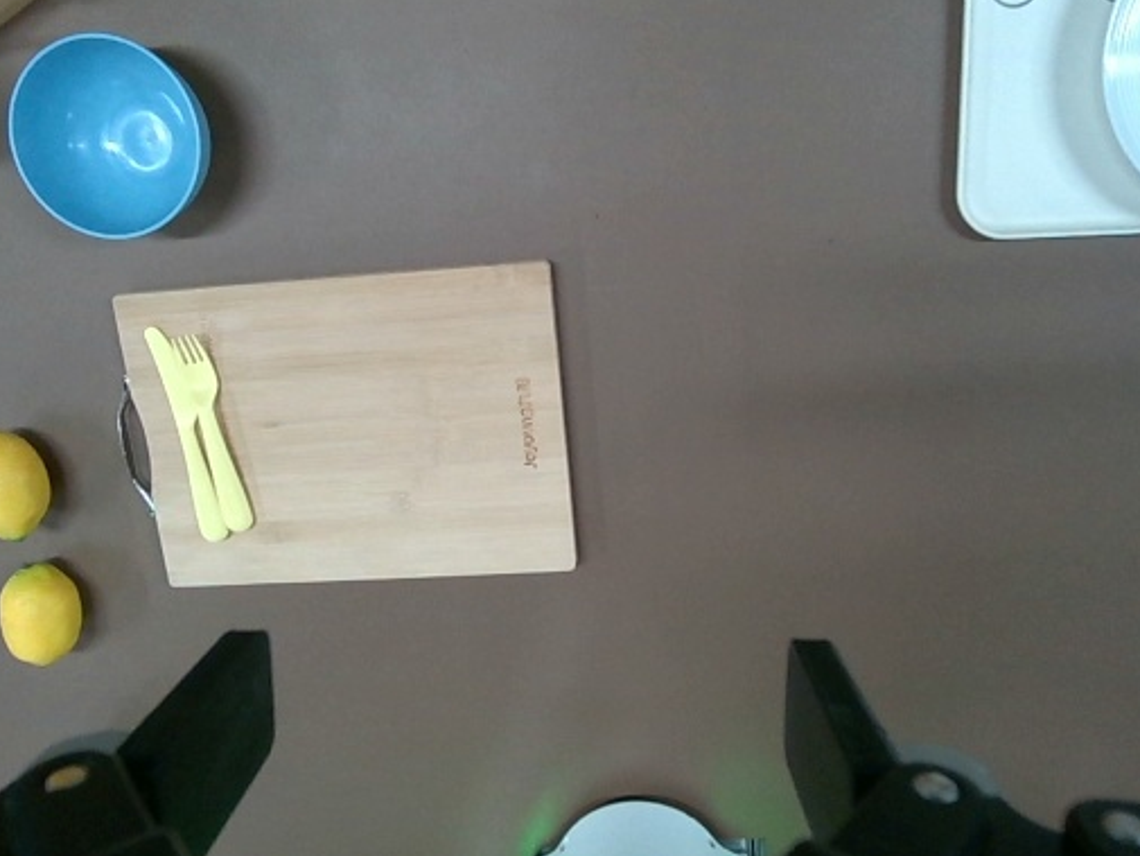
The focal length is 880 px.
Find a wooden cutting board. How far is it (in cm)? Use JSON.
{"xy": [389, 405], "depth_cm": 65.9}
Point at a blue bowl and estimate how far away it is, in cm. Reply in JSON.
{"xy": [109, 127], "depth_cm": 62.2}
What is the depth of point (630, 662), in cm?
70.7
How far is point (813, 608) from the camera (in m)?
0.687
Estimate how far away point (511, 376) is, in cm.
64.9
